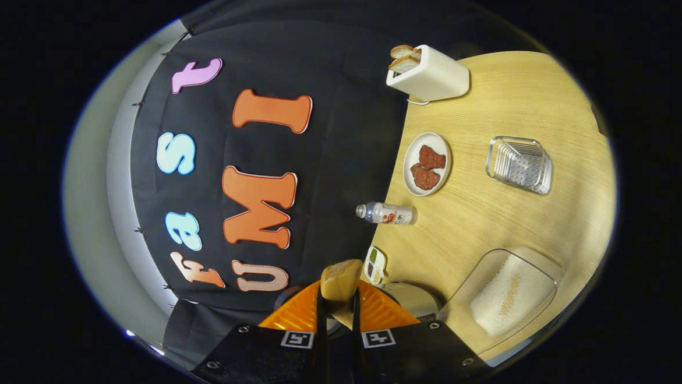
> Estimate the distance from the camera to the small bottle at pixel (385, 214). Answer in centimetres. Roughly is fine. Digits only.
51
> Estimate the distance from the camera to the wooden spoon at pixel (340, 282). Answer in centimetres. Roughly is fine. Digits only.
10
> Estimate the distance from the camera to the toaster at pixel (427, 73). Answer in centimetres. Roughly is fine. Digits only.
31
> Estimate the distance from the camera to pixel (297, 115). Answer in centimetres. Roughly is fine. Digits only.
62
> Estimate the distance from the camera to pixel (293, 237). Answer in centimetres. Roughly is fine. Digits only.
77
